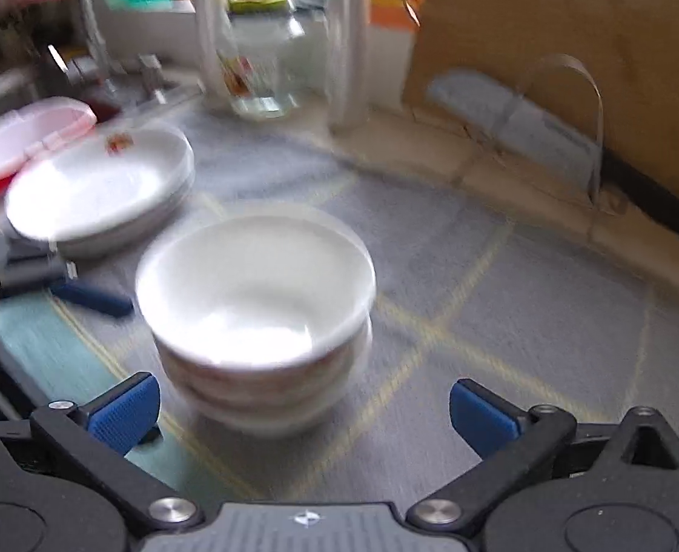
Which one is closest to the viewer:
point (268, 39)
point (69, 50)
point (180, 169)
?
point (180, 169)

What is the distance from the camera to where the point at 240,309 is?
0.247 metres

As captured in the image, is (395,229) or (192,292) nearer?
(192,292)

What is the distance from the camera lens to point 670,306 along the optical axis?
0.318 meters

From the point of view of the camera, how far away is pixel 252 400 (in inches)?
7.29

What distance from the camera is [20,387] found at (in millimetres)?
148

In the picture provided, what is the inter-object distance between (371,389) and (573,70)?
31.2 cm

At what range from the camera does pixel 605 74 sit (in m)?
0.311

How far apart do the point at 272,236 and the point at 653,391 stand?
287 millimetres

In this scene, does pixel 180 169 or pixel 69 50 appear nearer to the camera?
pixel 180 169

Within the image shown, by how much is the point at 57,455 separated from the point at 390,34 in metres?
0.532

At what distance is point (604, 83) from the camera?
315 millimetres

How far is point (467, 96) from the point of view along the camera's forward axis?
0.382 meters

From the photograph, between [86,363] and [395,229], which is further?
[395,229]

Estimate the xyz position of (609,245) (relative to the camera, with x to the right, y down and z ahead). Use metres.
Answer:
(0.255, -0.028, 0.370)

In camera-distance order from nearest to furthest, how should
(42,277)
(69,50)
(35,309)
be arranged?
(42,277) → (35,309) → (69,50)

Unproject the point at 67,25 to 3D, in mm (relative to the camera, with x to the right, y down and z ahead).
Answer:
(-619, -588, 785)

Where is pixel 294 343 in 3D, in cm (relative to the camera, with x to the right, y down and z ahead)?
(-2.4, 3.6, 24.2)

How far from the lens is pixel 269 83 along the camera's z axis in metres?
0.498

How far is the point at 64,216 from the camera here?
1.185 ft

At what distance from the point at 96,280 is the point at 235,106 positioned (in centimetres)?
31.3

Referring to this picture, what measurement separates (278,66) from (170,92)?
0.702ft

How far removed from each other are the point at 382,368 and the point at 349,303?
75 mm
